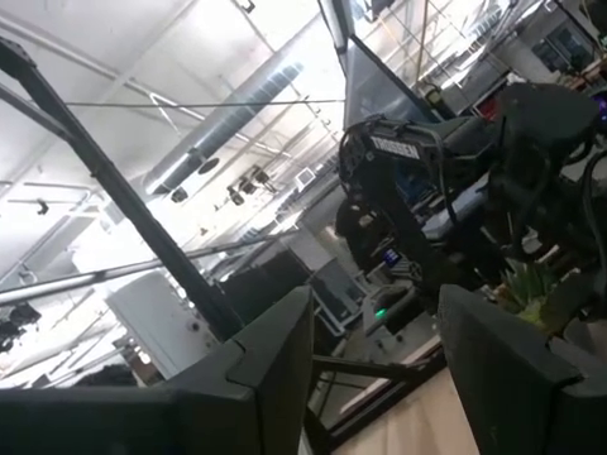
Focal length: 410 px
Quick one: depth of the spot at pixel [175, 301]?
About 4.27 metres.
What's the camera depth reading for the spot at pixel [396, 298]?
1.14 metres.
Judging by depth only, is the spot at pixel [240, 63] nearer to the viewer than the spot at pixel [65, 121]?
No
The spot at pixel [278, 19] further away than the spot at pixel [278, 149]?
No
is the spot at pixel [462, 129] closer than 0.2 metres to the camera
No
